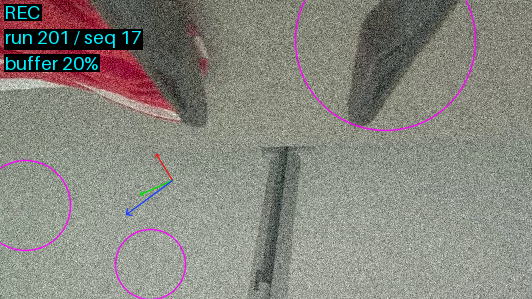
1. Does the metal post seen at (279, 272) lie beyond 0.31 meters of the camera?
Yes.
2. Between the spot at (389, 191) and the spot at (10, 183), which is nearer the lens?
The spot at (389, 191).
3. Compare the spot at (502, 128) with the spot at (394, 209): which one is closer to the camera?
The spot at (502, 128).
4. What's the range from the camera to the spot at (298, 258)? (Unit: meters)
0.627 meters.
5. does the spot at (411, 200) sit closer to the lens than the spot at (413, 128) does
No.
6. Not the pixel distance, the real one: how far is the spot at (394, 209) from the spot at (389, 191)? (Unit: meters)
0.034 meters.
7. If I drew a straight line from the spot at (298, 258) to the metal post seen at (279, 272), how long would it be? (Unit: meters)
0.042 meters.
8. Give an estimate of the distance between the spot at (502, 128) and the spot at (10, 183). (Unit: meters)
1.105 meters.
